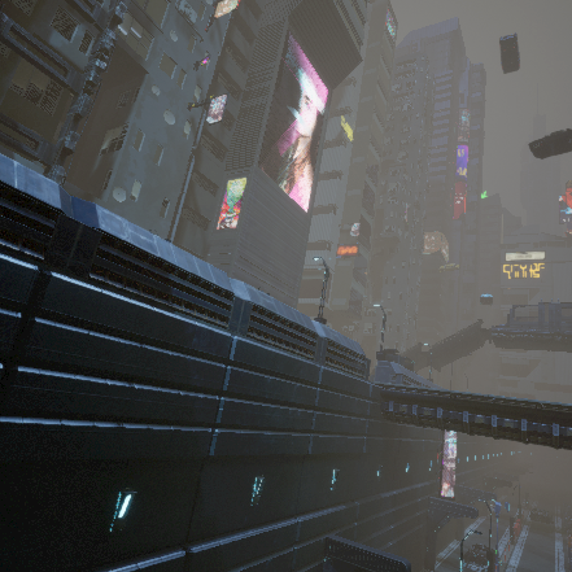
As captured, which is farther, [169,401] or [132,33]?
[132,33]

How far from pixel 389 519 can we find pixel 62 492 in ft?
70.9

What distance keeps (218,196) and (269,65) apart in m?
12.5

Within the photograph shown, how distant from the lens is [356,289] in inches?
2462

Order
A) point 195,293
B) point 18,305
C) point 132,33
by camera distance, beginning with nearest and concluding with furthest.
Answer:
point 18,305, point 195,293, point 132,33

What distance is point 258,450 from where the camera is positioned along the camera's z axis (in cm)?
1426

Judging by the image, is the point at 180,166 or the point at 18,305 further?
the point at 180,166

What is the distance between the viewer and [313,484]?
699 inches

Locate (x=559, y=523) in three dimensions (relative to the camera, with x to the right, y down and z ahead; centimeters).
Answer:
(3915, 3385, 5780)

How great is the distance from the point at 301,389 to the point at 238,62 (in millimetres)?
31005

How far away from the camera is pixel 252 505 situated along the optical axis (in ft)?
46.9

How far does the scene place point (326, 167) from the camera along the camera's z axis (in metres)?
65.7

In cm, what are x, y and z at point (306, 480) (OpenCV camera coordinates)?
(89, 803, 1730)

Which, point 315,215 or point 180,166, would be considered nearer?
point 180,166

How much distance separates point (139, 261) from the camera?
10.9 metres

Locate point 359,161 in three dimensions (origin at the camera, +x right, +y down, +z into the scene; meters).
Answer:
(12.06, -20.22, 66.26)

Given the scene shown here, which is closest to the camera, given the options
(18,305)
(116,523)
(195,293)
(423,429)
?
(18,305)

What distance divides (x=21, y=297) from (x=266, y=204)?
1045 inches

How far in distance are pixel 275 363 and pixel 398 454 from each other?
16.5 meters

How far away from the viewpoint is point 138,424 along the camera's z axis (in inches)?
409

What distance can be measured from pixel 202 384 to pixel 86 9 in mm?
19818

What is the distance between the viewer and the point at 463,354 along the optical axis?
49.4 metres

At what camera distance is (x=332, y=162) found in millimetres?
65270
